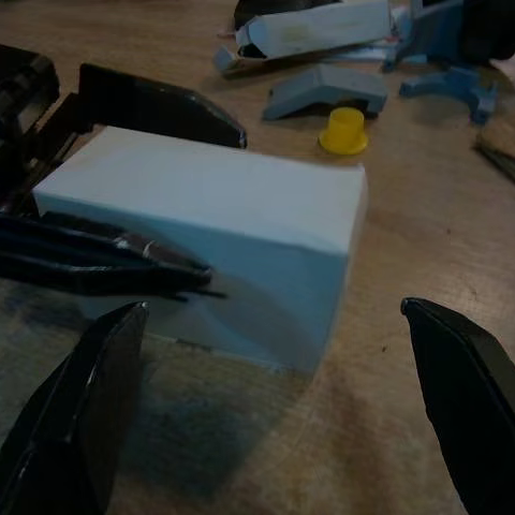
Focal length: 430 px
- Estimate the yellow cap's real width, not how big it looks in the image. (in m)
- Maybe 0.026 metres.
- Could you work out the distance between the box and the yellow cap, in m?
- ~0.155 metres
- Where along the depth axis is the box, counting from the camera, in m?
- That's 0.122 metres.
